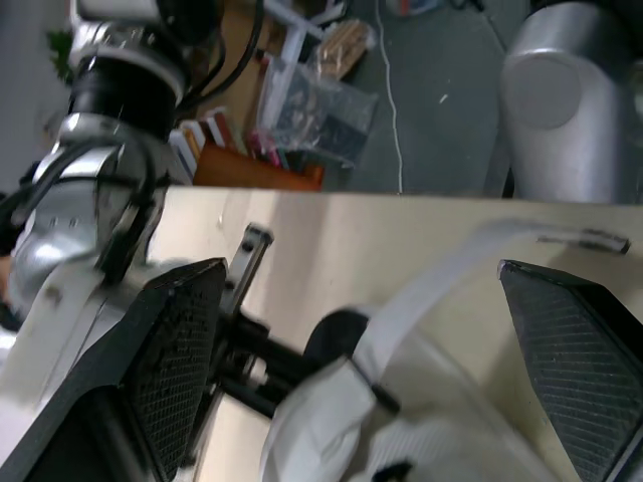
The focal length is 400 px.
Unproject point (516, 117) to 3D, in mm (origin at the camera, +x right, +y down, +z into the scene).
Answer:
(149, -95, 305)

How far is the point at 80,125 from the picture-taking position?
0.21 metres

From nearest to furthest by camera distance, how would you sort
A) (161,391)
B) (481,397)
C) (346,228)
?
1. (161,391)
2. (481,397)
3. (346,228)

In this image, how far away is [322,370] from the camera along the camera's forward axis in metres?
0.16

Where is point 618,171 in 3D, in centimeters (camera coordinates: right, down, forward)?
(21.0, -5.0, 28.0)

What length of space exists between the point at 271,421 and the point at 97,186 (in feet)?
0.43

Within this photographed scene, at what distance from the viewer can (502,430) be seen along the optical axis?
13.7cm

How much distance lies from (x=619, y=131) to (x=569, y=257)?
0.643 feet

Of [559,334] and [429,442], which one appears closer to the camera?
[559,334]

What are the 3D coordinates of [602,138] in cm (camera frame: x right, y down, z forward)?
(19.3, -7.1, 27.3)

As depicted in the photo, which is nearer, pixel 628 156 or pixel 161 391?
pixel 161 391

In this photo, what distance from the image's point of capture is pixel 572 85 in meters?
0.27

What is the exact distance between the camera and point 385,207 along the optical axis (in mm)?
228

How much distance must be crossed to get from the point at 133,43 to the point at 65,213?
10.3 centimetres

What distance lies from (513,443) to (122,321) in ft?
0.43

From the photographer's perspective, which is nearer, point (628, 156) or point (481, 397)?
point (481, 397)

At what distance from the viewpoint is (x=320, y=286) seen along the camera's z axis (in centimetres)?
24.7

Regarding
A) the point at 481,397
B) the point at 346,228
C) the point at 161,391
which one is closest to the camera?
the point at 161,391

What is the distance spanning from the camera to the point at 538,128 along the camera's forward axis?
295 millimetres

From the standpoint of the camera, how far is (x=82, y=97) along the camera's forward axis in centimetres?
21.3

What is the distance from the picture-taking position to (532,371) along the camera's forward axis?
8.8 centimetres

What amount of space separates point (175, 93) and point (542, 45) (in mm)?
246

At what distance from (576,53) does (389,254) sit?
19.2 centimetres
